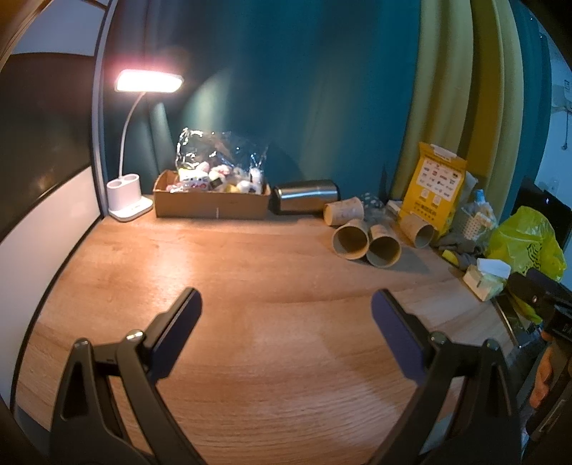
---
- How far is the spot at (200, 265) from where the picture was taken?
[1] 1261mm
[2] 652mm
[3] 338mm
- [3] 338mm
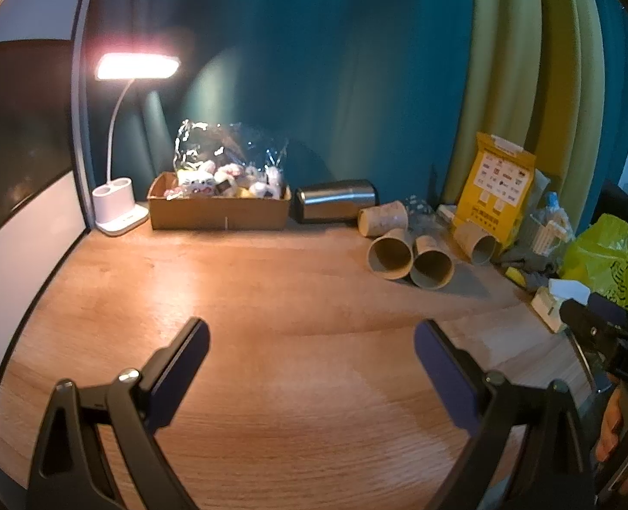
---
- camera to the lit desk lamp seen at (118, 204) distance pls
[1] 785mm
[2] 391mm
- [2] 391mm
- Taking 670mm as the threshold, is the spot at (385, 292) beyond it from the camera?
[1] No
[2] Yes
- [1] No
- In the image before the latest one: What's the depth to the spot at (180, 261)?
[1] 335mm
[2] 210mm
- [1] 335mm
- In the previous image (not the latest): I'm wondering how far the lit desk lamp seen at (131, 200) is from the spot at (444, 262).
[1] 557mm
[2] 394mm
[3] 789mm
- [3] 789mm
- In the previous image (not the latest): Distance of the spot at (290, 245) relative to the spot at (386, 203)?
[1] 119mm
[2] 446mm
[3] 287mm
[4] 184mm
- [2] 446mm
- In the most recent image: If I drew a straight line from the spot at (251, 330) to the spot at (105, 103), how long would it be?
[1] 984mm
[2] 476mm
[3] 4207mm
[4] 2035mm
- [2] 476mm
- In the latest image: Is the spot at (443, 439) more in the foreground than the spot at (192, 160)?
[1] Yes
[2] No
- [1] Yes
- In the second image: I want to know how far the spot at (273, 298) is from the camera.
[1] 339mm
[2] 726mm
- [1] 339mm
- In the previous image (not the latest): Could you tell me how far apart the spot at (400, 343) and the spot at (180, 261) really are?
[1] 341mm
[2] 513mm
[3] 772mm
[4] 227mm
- [1] 341mm
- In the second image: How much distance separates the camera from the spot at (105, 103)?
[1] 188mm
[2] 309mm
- [2] 309mm
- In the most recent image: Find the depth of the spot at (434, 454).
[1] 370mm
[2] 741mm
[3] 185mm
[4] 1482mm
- [3] 185mm
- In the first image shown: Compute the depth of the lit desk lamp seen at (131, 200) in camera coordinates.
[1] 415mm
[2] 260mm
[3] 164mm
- [1] 415mm
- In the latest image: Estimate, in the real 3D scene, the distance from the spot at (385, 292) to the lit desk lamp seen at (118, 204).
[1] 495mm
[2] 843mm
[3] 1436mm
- [1] 495mm
